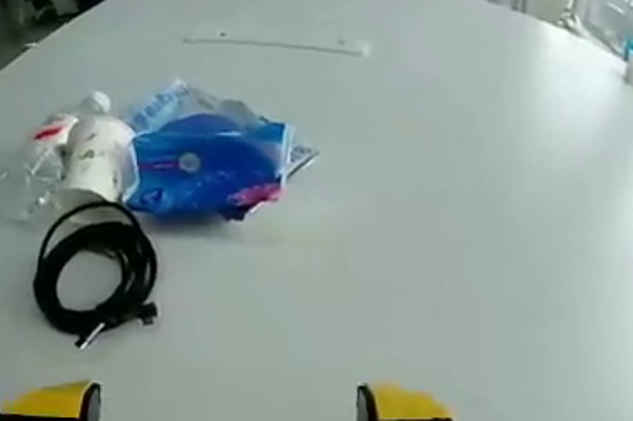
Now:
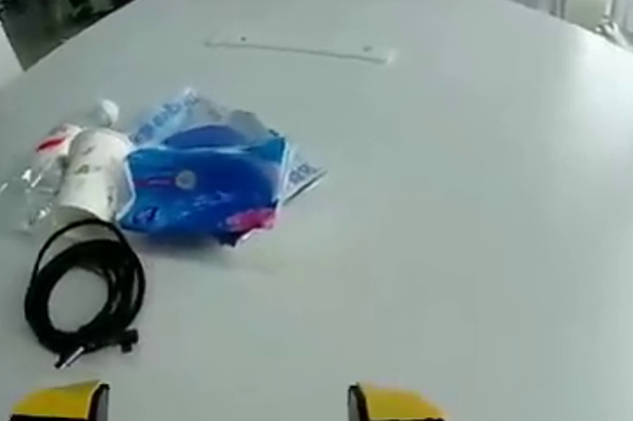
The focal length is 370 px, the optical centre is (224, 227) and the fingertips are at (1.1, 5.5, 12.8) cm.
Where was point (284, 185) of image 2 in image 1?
[286, 162]
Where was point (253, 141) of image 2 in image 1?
[246, 126]
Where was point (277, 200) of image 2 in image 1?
[281, 175]
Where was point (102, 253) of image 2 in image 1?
[111, 235]
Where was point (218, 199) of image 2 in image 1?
[221, 178]
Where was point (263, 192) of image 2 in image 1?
[266, 169]
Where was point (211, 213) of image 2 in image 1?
[217, 190]
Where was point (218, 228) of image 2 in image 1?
[225, 203]
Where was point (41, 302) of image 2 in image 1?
[49, 285]
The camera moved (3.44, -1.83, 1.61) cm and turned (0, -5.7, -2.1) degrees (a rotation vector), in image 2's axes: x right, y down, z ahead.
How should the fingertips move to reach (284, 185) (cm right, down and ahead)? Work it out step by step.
In image 1: (286, 162)
Lens distortion: small
Corrected for the turn = (286, 162) rotated by (0, 5.7, 2.1) degrees = (327, 164)
Disparity in x = 327 − 284 = 43 px
Pixels from centre = 327 − 224 = 103 px
Depth = (focal length × move right − pixels from centre × move ahead) ÷ disparity = (370 × 3.44 − 103 × 1.61) ÷ 43 = (1272.8 − 165.83) ÷ 43 = 1106.97 ÷ 43 = 25.7 cm
Right of the camera = (x − centre x) × depth ÷ focal length = (284 − 224) × 25.7 ÷ 370 = 4.2 cm
Down from the camera = (y − centre y) × depth ÷ focal length = (185 − 227) × 25.7 ÷ 370 = -2.9 cm
From the fingertips = (right, down, depth) − fingertips = (4.2, -2.9, 25.7) − (1.1, 5.5, 12.8) = (3.1, -8.4, 12.9) cm
Between the fingers? no
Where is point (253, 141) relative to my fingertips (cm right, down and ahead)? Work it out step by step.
In image 1: (246, 126)
Lens distortion: small
Corrected for the turn = (246, 126) rotated by (0, 5.7, 2.1) degrees = (287, 126)
Disparity in x = 287 − 253 = 34 px
Pixels from centre = 287 − 224 = 63 px
Depth = (focal length × move right − pixels from centre × move ahead) ÷ disparity = (370 × 3.44 − 63 × 1.61) ÷ 34 = (1272.8 − 101.43) ÷ 34 = 1171.37 ÷ 34 = 34.5 cm
Right of the camera ≈ 2.8 cm
Down from the camera ≈ -8.2 cm
From the fingertips = (right, down, depth) − fingertips = (2.8, -8.2, 34.5) − (1.1, 5.5, 12.8) = (1.7, -13.7, 21.7) cm
Between the fingers? no
